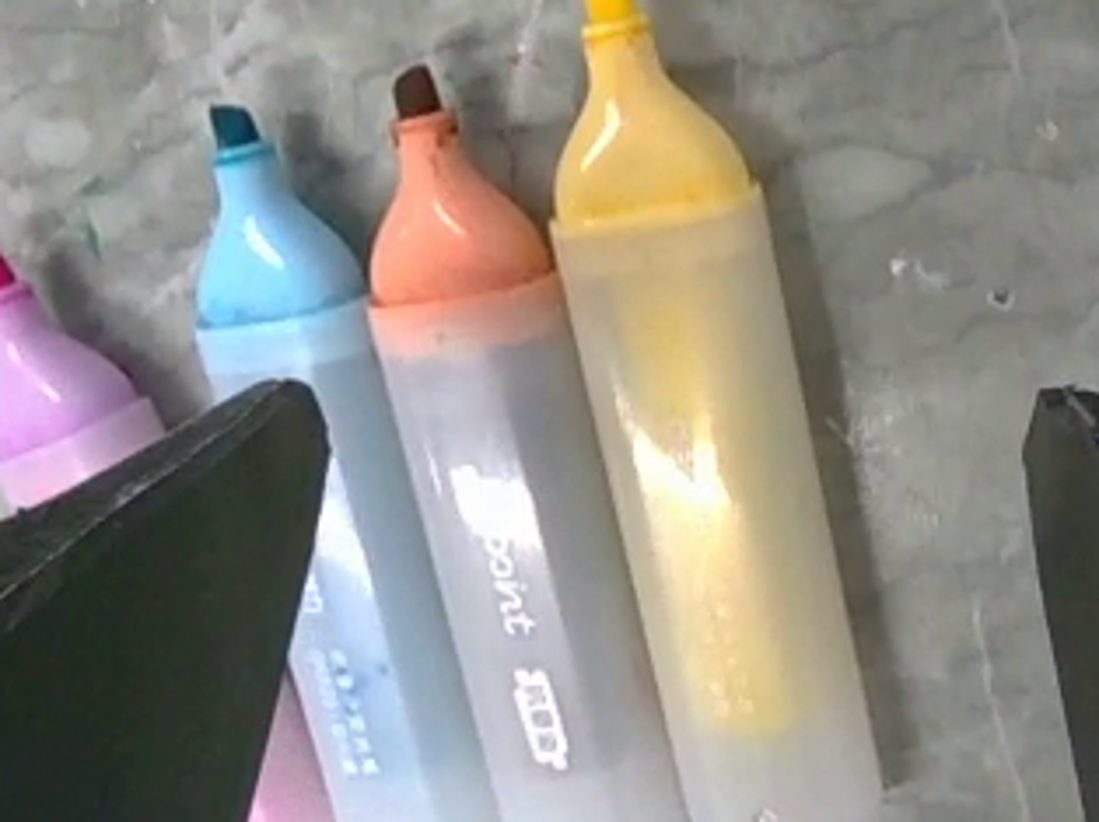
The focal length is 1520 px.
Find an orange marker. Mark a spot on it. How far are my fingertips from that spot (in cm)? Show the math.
Where the fingertips would meet: pixel (679, 418), depth ~ 14.9 cm
Orange marker: pixel (467, 302), depth ~ 16.8 cm
Ahead = object depth - fingertip depth = 16.8 - 14.9 = 1.9 cm
Right of the fingertips ~ -2.4 cm
Down from the fingertips ~ -1.0 cm
Distance = sqrt(ahead**2 + right**2 + down**2) = sqrt(1.9**2 + (-2.4)**2 + (-1.0)**2) = 3.2 cm
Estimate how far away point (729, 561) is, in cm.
16.6
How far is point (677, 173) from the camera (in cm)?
15.9
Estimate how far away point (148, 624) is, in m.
0.11
